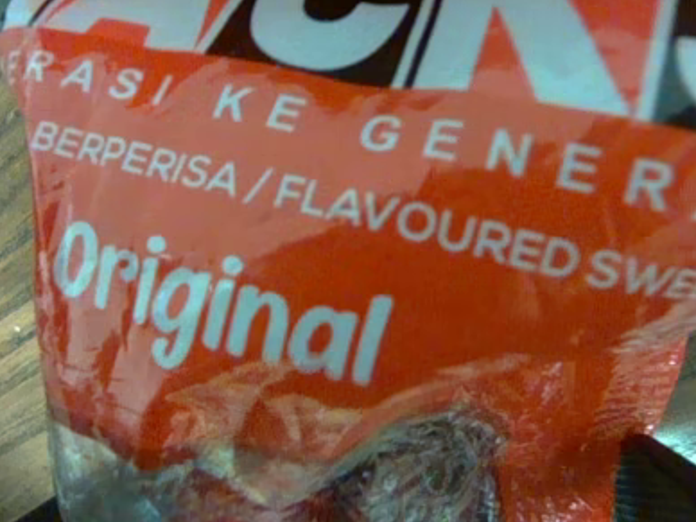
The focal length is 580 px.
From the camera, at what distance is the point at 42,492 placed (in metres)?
0.133

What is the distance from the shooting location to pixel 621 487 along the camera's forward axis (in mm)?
81

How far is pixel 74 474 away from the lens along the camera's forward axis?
67mm

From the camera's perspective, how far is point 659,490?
0.073m

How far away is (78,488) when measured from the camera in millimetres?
67

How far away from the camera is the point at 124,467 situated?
0.213ft

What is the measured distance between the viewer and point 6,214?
0.110 m
